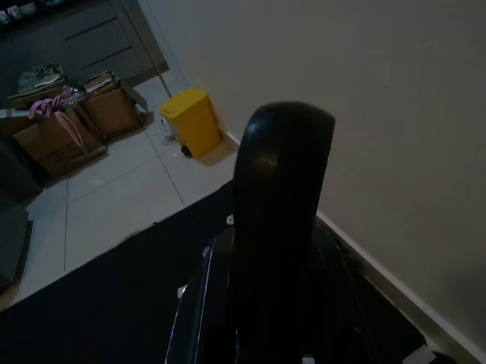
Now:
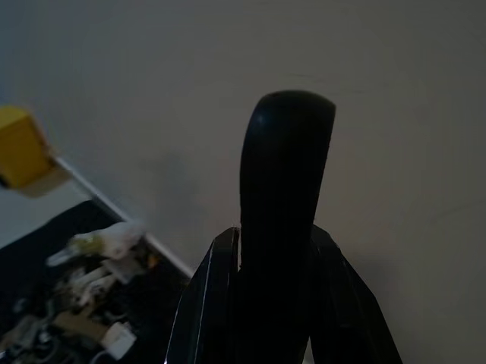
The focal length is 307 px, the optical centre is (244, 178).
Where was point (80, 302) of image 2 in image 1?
hidden
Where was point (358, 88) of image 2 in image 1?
out of view
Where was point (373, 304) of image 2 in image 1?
on the gripper
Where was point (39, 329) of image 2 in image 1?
hidden
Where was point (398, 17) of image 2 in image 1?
out of view
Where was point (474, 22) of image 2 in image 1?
out of view
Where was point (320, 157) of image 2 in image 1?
on the gripper
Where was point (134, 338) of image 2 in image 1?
hidden
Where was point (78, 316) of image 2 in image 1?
hidden
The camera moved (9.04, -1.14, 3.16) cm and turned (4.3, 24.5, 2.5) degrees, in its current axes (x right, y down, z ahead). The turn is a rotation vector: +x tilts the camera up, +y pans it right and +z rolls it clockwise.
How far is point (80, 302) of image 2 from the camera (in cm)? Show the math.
Match in image 1: hidden, so can't triangulate
Depth by eye ≈ 79.4 cm
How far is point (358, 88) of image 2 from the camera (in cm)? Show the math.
Match in image 1: out of view, so can't triangulate
Depth by eye ≈ 26.0 cm
